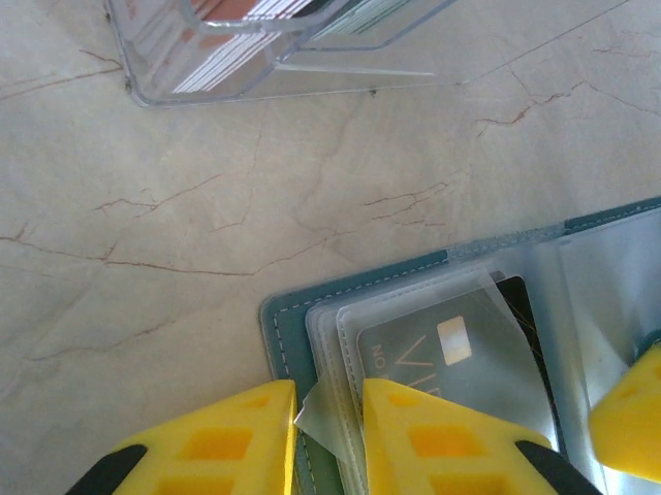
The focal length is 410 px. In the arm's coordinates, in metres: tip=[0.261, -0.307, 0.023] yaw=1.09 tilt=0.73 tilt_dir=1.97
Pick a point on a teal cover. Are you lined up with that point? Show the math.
Teal cover: at (284, 330)
Going straight down, the gripper lands at: (320, 398)
Offset right in the picture ≈ -0.008 m
Offset up in the picture ≈ 0.016 m
Picture right, in the arm's axes = (cos(yaw), sin(yaw)) = (cos(1.09), sin(1.09)) = (0.462, 0.887)
Picture up, in the arm's axes = (-sin(yaw), cos(yaw)) = (-0.887, 0.462)
Move = offset right × picture right + offset up × picture up = -0.008 × (0.462, 0.887) + 0.016 × (-0.887, 0.462) = (-0.018, 0.000) m
Target = tip + move = (0.261, -0.307) + (-0.018, 0.000) = (0.243, -0.307) m
Distance to move = √((-0.018)² + 0.000²) = 0.018 m
Lined up (within 0.02 m)? 0.018 < 0.02, so yes
